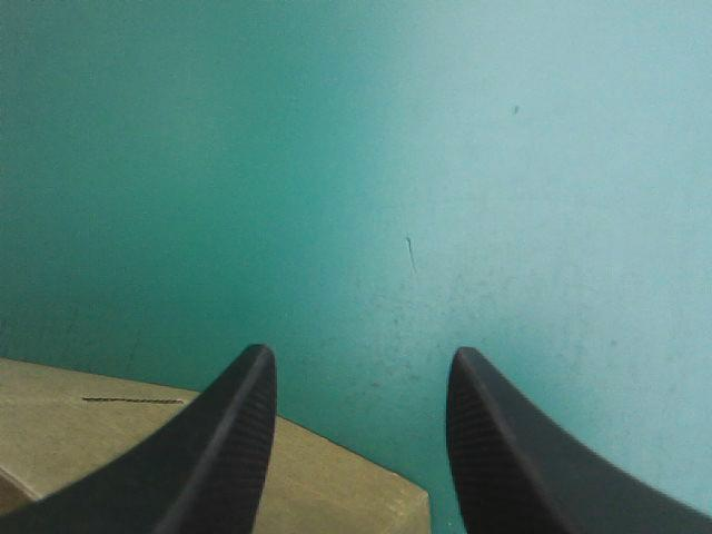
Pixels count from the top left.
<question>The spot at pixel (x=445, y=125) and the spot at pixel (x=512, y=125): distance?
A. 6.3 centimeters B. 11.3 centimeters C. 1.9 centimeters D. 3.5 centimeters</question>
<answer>D.</answer>
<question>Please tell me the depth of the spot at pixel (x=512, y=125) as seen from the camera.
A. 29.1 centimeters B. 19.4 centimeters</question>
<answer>A.</answer>
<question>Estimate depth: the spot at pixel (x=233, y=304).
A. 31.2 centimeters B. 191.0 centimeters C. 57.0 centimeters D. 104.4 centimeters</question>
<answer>A.</answer>
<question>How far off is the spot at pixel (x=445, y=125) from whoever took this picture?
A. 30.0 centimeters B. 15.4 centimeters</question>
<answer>A.</answer>
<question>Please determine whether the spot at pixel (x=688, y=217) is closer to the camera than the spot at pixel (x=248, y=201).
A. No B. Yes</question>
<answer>B.</answer>
